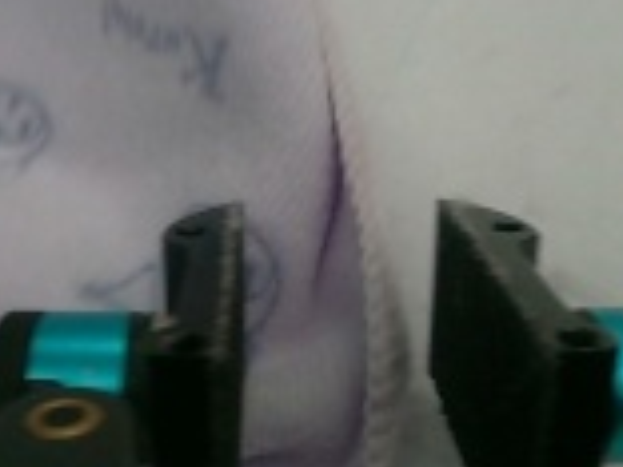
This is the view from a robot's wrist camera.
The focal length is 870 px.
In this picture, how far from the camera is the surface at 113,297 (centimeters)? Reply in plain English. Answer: The camera sees the surface at 113,297 at a depth of 10.4 cm.
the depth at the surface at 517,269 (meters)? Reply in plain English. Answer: The distance between the lens and the surface at 517,269 is 0.083 m.
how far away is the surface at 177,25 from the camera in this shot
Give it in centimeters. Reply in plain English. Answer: In this image, the depth of the surface at 177,25 is roughly 12.2 cm.
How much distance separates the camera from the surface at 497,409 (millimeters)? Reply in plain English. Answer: Relative to the camera, the surface at 497,409 sits at a depth of 81 mm.
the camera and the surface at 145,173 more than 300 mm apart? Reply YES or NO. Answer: NO
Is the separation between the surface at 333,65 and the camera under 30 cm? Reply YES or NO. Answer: YES
